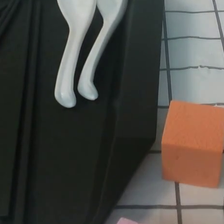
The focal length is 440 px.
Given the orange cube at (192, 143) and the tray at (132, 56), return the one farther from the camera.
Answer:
The tray.
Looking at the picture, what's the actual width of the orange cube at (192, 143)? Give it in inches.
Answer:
1.5 inches.
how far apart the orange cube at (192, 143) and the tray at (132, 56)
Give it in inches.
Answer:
4.3 inches.
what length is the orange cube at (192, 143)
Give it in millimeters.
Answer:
54 millimeters.
